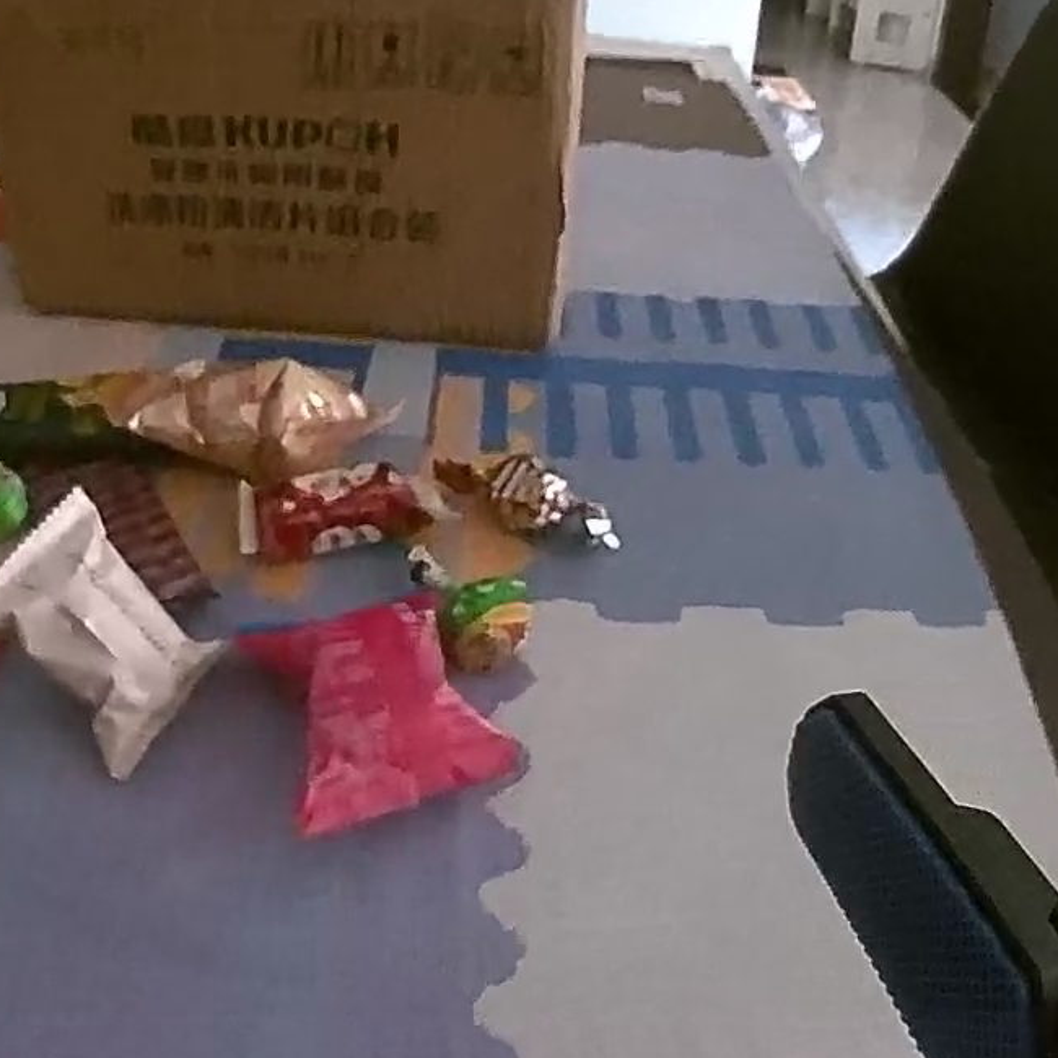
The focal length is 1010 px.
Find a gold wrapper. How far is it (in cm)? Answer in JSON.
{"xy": [274, 422], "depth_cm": 30.6}
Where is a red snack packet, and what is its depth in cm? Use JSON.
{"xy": [391, 739], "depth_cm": 22.8}
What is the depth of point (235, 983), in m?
0.196
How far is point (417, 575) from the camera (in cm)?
29.5
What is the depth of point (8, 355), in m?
0.408
